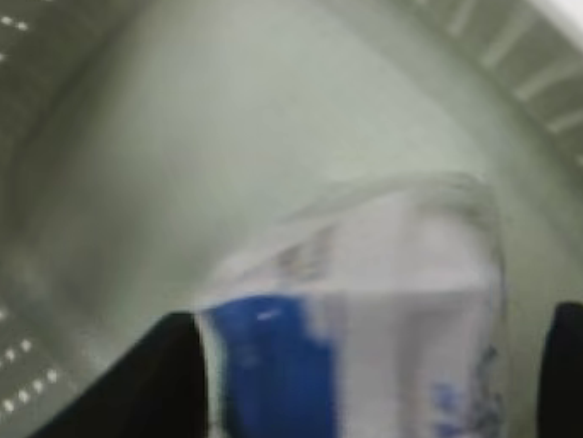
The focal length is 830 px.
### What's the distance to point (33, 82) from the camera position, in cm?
23.7 cm

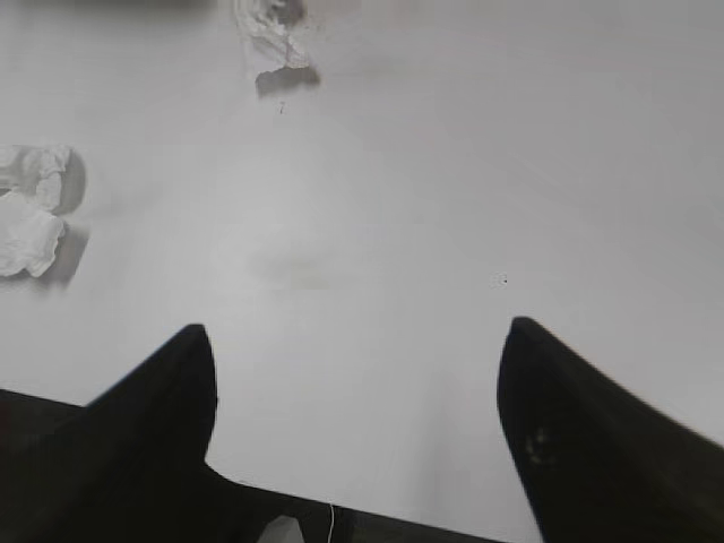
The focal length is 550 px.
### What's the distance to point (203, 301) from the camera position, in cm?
36.4 cm

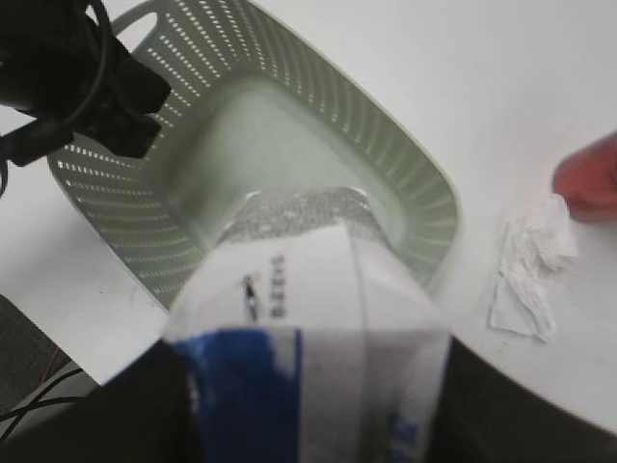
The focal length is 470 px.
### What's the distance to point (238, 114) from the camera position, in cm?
38.6 cm

